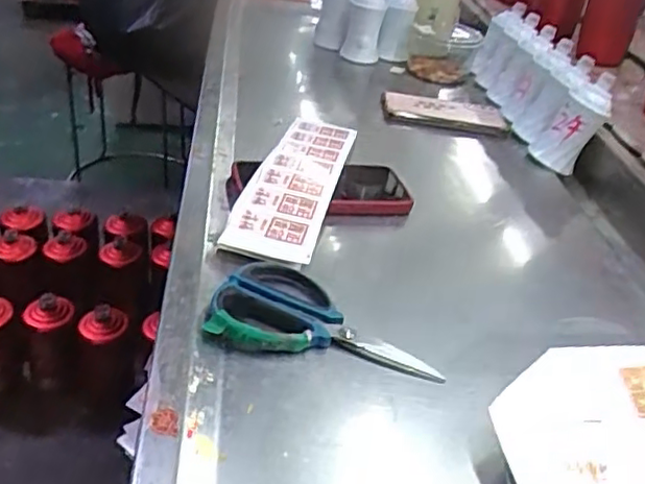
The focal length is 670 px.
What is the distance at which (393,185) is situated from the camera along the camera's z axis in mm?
682

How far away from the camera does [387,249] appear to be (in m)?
1.216

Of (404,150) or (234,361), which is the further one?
(404,150)

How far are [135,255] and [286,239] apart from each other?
2.490ft

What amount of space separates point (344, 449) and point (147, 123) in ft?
6.058

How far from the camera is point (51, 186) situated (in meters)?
1.684

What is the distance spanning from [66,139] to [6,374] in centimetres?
99.8

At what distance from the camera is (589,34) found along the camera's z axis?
1146 mm

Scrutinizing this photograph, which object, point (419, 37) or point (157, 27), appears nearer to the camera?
point (419, 37)

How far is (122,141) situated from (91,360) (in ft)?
3.946

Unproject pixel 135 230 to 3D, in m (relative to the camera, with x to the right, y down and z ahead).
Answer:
(-0.371, -0.024, 1.323)

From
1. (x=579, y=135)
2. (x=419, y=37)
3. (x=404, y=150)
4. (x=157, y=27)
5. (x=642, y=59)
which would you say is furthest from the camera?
(x=157, y=27)

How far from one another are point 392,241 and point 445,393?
0.754 metres

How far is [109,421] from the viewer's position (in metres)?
1.123

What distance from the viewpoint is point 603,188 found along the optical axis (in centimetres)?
81.2

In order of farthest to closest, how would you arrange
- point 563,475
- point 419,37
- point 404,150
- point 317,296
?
point 419,37 → point 404,150 → point 317,296 → point 563,475

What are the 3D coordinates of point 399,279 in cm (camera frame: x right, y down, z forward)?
(14.6, 7.0, 126.8)

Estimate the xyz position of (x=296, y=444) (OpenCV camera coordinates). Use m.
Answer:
(-0.015, 0.119, 0.392)

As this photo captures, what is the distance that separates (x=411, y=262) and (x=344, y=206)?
612 millimetres

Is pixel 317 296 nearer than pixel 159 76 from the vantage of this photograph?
Yes

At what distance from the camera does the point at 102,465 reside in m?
1.061

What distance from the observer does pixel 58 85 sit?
7.264ft

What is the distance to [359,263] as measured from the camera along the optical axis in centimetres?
127.2
